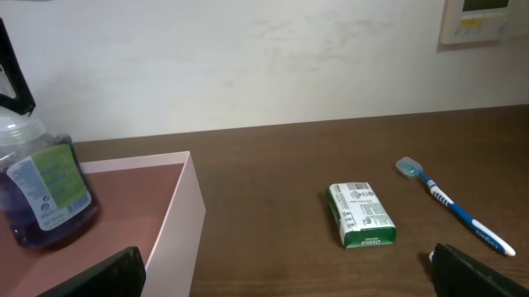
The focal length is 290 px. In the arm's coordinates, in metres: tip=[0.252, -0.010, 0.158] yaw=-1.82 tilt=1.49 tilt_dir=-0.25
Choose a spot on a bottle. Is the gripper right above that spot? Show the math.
Bottle: pixel (43, 189)
Spot straight below the gripper: below the picture
Gap right in the picture: about -0.230 m
Gap up in the picture: about 0.153 m
Picture right, in the arm's axes = (cos(yaw), sin(yaw)) = (cos(-1.82), sin(-1.82)) = (-0.247, -0.969)
Picture up, in the arm's axes = (-sin(yaw), cos(yaw)) = (0.969, -0.247)
Move = gap right * picture right + gap up * picture up = -0.230 * (-0.247, -0.969) + 0.153 * (0.969, -0.247) = (0.205, 0.185) m
Target = tip + move = (0.252, -0.010) + (0.205, 0.185) = (0.457, 0.175) m
Length of the move = sqrt(0.205^2 + 0.185^2) = 0.276 m
Lined up (within 0.02 m)? 0.276 >= 0.02, so no
